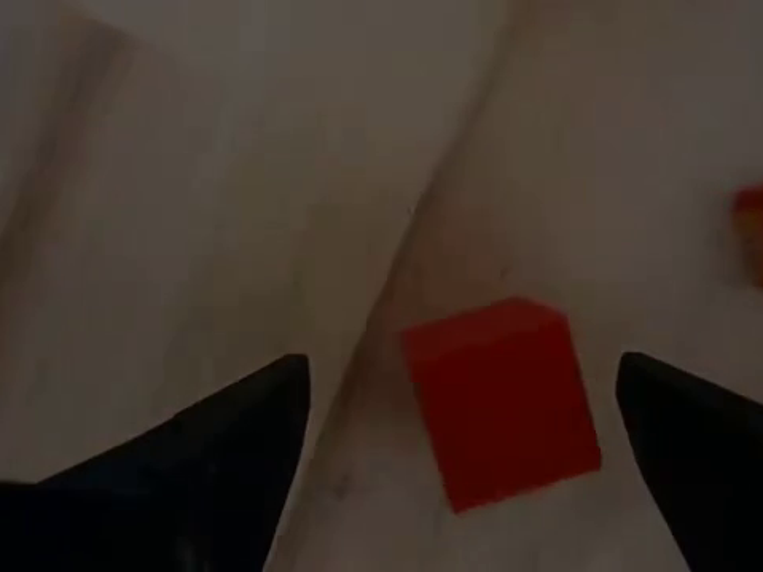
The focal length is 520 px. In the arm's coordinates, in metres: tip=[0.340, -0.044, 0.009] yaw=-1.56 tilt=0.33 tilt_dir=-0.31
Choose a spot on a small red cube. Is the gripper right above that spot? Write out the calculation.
Small red cube: at (493, 367)
Spot straight below the gripper: (468, 381)
Gap right in the picture ~ 0.001 m
Gap up in the picture ~ 0.007 m
Picture right, in the arm's axes = (cos(yaw), sin(yaw)) = (cos(-1.56), sin(-1.56)) = (0.011, -1.000)
Picture up, in the arm's axes = (-sin(yaw), cos(yaw)) = (1.000, 0.011)
Move = gap right * picture right + gap up * picture up = 0.001 * (0.011, -1.000) + 0.007 * (1.000, 0.011) = (0.007, -0.001) m
Goal = tip + move = (0.340, -0.044) + (0.007, -0.001) = (0.347, -0.045) m
Distance to move = sqrt(0.007**2 + (-0.001)**2) = 0.007 m
Lined up (within 0.02 m)? 0.007 < 0.02, so yes
